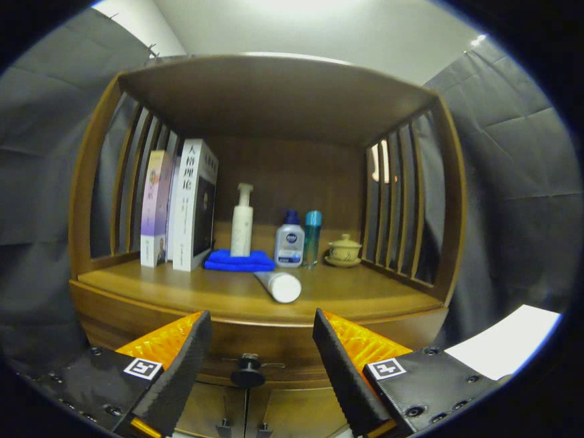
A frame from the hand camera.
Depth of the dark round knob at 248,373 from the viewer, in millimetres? approx. 168 mm
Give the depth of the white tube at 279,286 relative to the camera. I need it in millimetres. approx. 248 mm
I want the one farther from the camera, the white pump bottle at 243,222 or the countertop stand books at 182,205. the white pump bottle
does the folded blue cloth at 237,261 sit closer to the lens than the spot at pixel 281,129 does yes
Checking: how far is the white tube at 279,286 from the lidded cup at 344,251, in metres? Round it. approx. 0.27 m
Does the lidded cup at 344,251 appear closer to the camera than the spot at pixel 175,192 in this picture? no
